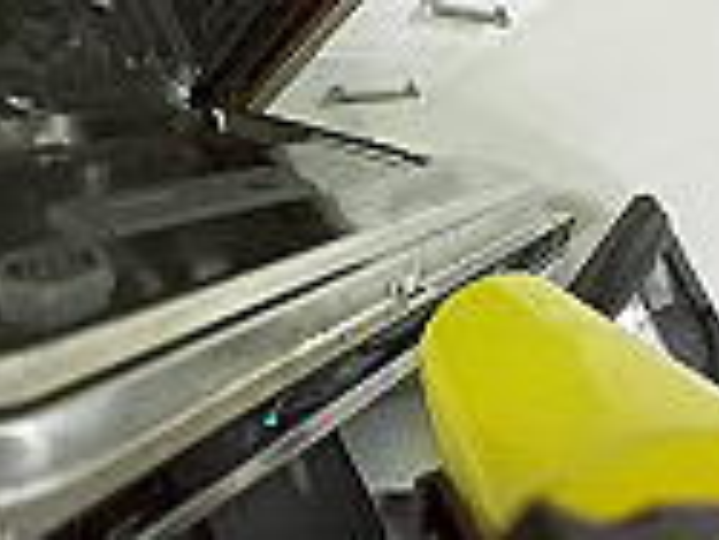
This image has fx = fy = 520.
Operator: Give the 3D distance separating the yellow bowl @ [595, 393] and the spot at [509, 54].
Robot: 112.9 centimetres
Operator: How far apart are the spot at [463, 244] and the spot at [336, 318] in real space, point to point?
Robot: 15.7 centimetres
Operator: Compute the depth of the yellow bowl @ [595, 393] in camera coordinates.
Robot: 9.4 centimetres
